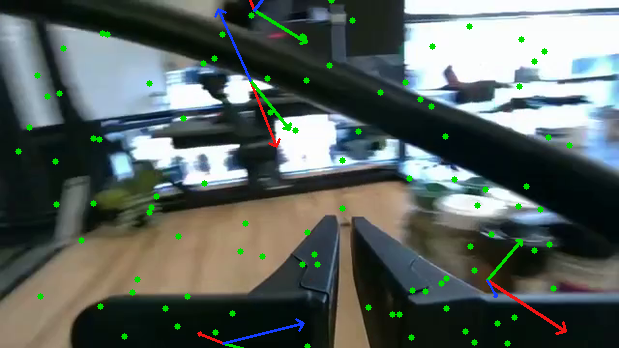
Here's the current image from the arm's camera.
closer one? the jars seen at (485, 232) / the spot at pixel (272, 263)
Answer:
jars seen at (485, 232)
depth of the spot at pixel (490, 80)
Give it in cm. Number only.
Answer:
264.8
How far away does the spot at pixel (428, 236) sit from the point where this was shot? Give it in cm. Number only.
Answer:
27.4
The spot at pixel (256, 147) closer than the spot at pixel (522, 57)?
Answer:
Yep
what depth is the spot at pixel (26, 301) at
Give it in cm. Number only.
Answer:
43.2
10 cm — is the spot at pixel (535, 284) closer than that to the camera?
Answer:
Nope
